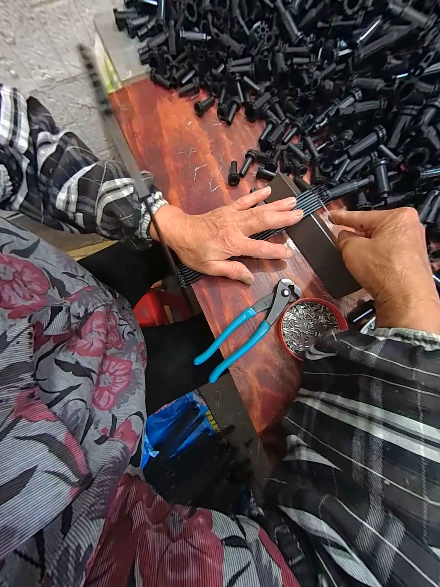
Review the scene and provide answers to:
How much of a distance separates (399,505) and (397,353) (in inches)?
3.51

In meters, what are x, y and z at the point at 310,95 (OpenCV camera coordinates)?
(0.135, -0.295, 0.295)

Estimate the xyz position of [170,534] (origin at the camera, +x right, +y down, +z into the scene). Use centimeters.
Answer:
(-3.1, 14.9, 12.3)

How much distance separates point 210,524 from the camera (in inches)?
5.18

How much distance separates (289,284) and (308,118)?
0.274 m

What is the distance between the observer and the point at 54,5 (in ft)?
1.276

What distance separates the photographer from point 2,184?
0.206 metres

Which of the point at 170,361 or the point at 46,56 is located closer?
the point at 170,361

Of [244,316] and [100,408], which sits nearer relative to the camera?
[100,408]

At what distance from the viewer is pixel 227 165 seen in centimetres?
31.6

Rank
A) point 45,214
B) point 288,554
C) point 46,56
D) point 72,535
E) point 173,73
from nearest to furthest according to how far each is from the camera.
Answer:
1. point 72,535
2. point 288,554
3. point 45,214
4. point 173,73
5. point 46,56

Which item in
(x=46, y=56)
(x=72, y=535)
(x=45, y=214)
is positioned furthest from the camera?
(x=46, y=56)

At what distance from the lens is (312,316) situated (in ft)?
0.858

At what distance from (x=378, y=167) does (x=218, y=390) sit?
0.988 m

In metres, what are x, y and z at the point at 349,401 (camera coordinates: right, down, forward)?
(0.108, 0.090, 0.165)

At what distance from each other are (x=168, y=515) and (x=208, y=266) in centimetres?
21.8

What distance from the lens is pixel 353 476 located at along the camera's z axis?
134 millimetres

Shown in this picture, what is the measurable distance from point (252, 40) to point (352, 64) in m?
0.166

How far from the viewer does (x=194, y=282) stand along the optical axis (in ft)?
0.923

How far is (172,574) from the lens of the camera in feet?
0.340

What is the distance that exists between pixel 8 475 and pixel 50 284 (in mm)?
154

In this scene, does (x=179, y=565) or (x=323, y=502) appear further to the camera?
(x=323, y=502)

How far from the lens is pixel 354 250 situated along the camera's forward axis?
0.197 meters
